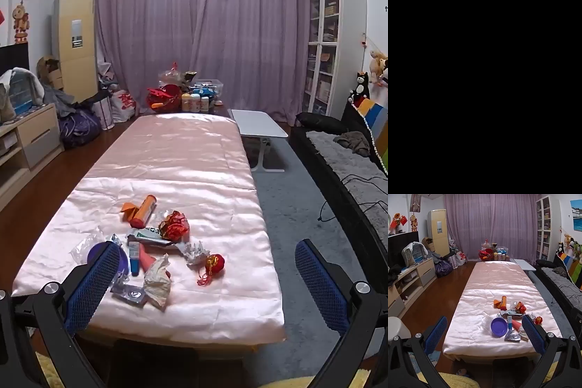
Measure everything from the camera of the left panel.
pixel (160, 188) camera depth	58.5 cm
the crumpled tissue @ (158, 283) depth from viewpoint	31.3 cm
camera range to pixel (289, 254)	85.0 cm
